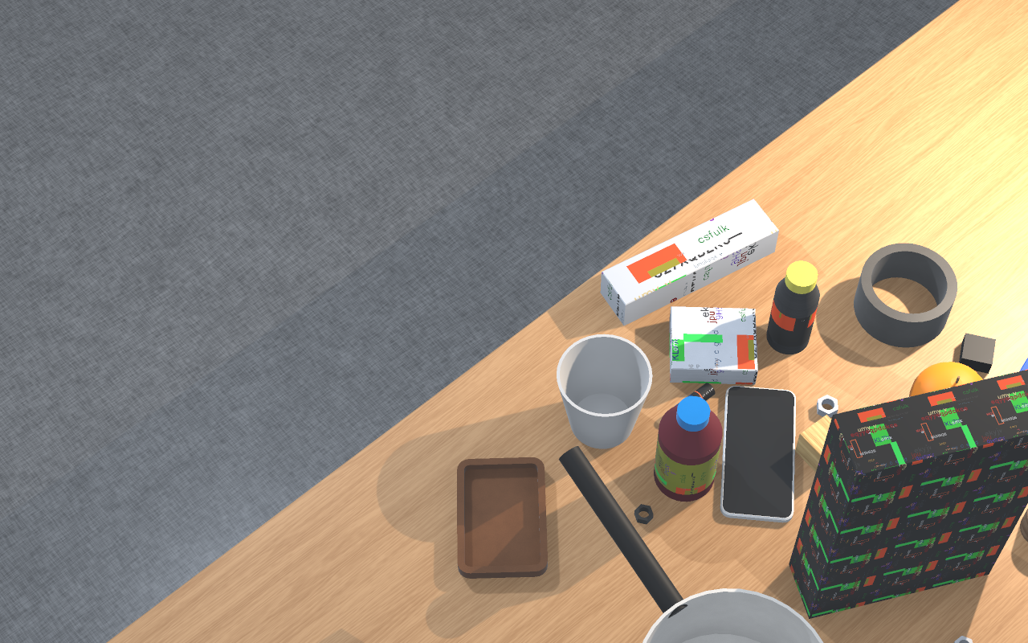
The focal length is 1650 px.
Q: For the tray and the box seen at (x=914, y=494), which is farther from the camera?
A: tray
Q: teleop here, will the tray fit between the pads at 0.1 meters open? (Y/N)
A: Y
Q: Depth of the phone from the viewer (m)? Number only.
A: 1.6
